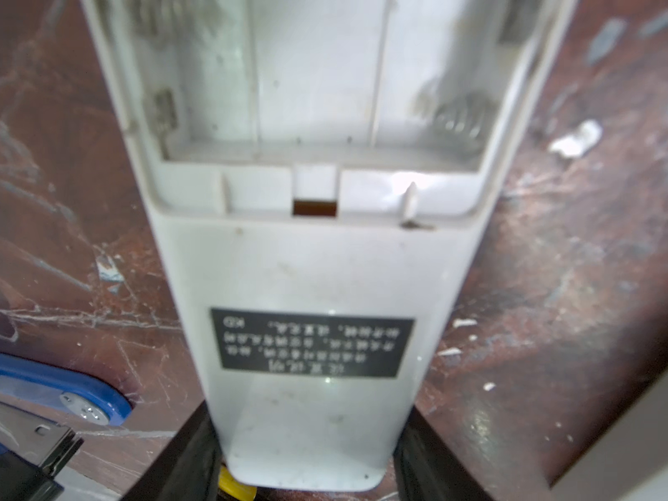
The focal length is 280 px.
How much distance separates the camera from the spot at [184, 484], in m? Around 0.064 m
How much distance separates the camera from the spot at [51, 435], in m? Around 0.127 m
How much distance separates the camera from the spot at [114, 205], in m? Around 0.072 m
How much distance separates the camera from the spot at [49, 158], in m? Around 0.067 m
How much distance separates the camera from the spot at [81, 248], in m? Around 0.084 m
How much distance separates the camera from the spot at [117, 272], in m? Around 0.088 m
